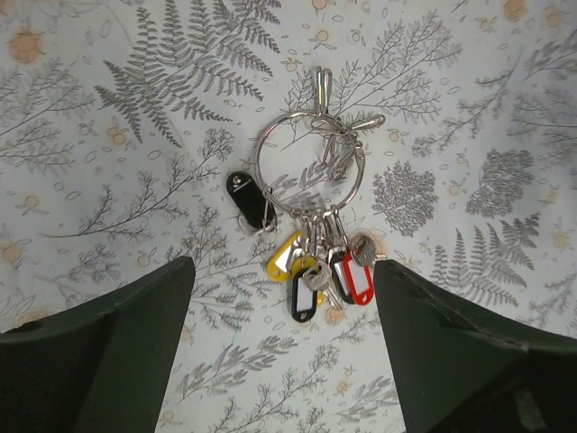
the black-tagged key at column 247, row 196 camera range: 27.1 centimetres
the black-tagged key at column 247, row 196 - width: 2.2 centimetres
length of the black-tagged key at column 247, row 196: 4.9 centimetres
